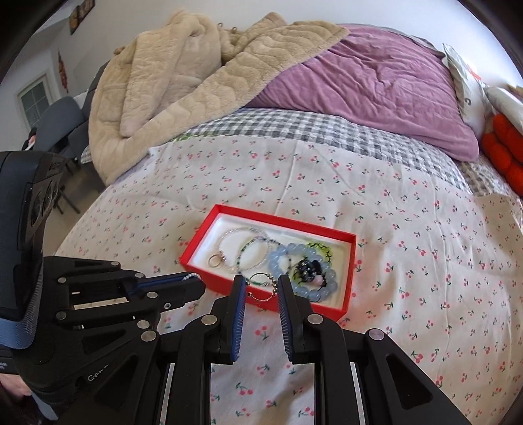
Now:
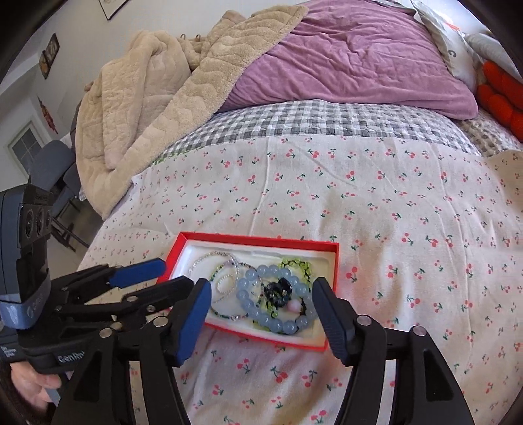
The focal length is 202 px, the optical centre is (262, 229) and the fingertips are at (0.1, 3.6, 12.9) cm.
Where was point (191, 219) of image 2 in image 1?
[216, 197]
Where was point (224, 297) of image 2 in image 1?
[255, 266]
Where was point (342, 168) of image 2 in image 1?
[355, 180]
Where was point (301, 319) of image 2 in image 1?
[324, 290]
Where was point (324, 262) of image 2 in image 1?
[341, 249]
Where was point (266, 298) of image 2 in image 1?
[294, 270]
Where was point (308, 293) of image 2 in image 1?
[329, 270]
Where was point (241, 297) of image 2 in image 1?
[272, 267]
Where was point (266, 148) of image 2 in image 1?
[293, 149]
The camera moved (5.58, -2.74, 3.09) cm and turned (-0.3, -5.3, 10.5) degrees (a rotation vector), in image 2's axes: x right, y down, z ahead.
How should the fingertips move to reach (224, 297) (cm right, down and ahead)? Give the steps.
In image 1: (255, 266)
Lens distortion: small
With the camera's turn undone = (255, 266) rotated by (0.3, 5.3, -10.5) degrees = (280, 264)
Shift in x = 280 - 224 = 56 px
Pixels from centre = 280 - 262 = 18 px
Depth = (focal length * move right - pixels from centre * move ahead) / shift = (202 * 5.58 - 18 * 3.09) / 56 = (1127.16 - 55.62) / 56 = 1071.54 / 56 = 19.1 cm
Right of the camera ≈ -3.8 cm
Down from the camera ≈ 6.7 cm
Offset = (right, down, depth) - fingertips = (-3.8, 6.7, 19.1) - (0.1, 3.6, 12.9) = (-3.9, 3.1, 6.2) cm
Between the fingers? no
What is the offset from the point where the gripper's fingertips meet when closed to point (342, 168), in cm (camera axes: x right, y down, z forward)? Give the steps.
In image 1: (355, 180)
Lens distortion: too large to triangulate
Depth ≈ 27.3 cm
Right of the camera ≈ 11.8 cm
Down from the camera ≈ -9.1 cm
Offset = (right, down, depth) - fingertips = (11.8, -9.1, 27.3) - (0.1, 3.6, 12.9) = (11.7, -12.7, 14.4) cm
Between the fingers? no
